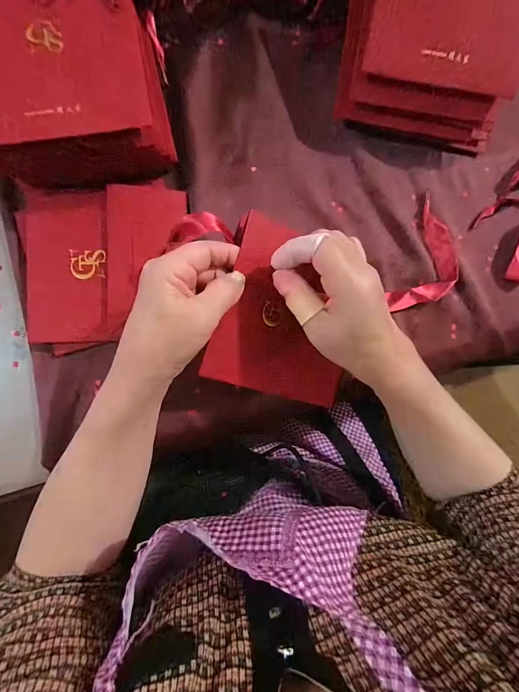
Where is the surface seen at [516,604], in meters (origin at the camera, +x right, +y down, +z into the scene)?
(0.153, 0.154, 0.190)

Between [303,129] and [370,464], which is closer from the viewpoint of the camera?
[303,129]

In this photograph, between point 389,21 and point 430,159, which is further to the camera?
point 430,159

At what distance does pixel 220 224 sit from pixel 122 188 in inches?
4.47

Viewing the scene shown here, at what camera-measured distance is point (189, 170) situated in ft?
1.028

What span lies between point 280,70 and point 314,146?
87 mm

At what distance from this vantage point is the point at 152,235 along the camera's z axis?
297 millimetres

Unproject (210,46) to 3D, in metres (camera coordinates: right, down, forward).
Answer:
(-0.050, -0.309, 0.330)

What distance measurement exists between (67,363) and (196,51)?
338 millimetres

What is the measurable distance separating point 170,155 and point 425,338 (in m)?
0.310

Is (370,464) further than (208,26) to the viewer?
Yes

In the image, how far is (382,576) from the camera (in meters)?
0.230

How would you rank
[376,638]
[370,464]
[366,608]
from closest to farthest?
[376,638] < [366,608] < [370,464]

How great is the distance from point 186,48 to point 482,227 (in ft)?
1.179

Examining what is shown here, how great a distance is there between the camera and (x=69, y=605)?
235 millimetres

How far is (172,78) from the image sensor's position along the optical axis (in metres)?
0.320

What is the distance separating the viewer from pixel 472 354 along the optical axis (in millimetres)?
342

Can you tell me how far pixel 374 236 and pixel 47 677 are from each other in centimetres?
42.6

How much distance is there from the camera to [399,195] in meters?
0.338

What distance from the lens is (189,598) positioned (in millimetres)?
230

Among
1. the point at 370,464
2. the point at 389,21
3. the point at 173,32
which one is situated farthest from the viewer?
the point at 370,464

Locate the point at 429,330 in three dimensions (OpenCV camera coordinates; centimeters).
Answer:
(17.8, -1.6, 33.4)

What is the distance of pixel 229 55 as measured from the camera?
1.084 ft
